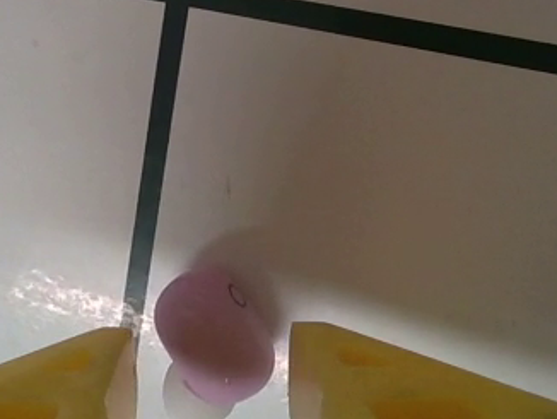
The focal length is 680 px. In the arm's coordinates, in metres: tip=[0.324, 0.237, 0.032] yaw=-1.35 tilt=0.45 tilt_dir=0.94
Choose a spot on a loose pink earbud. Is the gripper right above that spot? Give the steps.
Loose pink earbud: at (212, 318)
Going straight down, the gripper lands at: (239, 317)
Gap right in the picture ≈ -0.004 m
Gap up in the picture ≈ 0.000 m
Picture right, in the arm's axes = (cos(yaw), sin(yaw)) = (cos(-1.35), sin(-1.35)) = (0.219, -0.976)
Picture up, in the arm's axes = (-sin(yaw), cos(yaw)) = (0.976, 0.219)
Move = gap right · picture right + gap up · picture up = -0.004 · (0.219, -0.976) + 0.000 · (0.976, 0.219) = (-0.001, 0.004) m
New position = tip + move = (0.324, 0.237) + (-0.001, 0.004) = (0.323, 0.241) m
Length of the move = √((-0.001)² + 0.004²) = 0.004 m
Lined up (within 0.02 m)? 0.004 < 0.02, so yes
